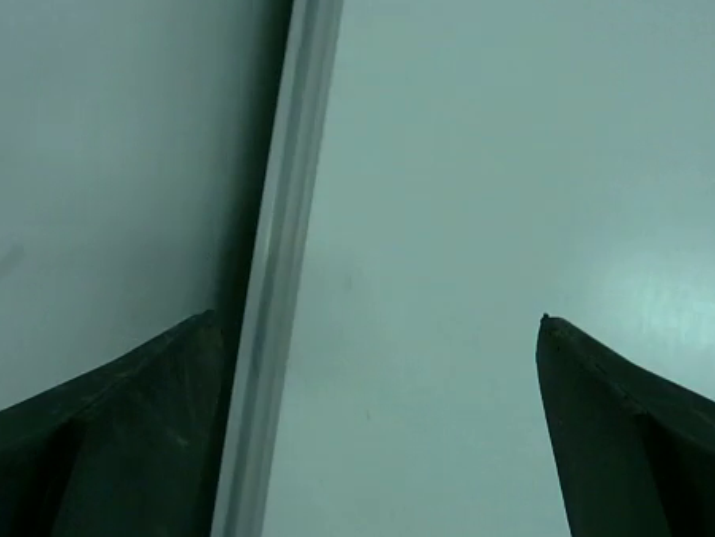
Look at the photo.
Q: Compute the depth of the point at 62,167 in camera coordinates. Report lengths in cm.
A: 32.6 cm.
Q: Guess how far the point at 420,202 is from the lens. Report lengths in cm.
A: 42.9 cm.
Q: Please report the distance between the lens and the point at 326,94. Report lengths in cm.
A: 44.3 cm.
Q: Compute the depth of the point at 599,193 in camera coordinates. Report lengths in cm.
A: 40.6 cm.
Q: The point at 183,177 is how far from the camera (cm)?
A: 44.5 cm.
